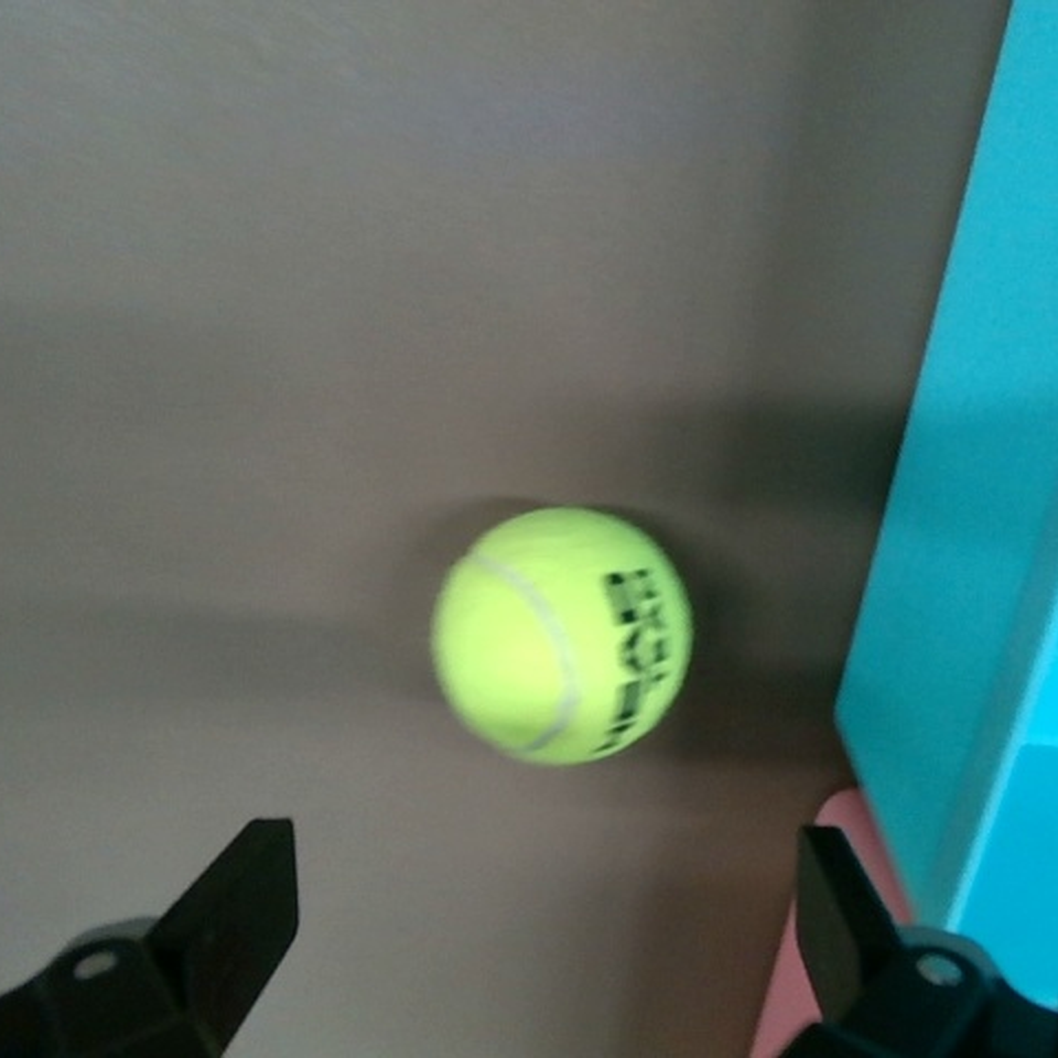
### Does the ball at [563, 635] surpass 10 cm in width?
no

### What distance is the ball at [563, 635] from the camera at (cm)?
20.1 cm

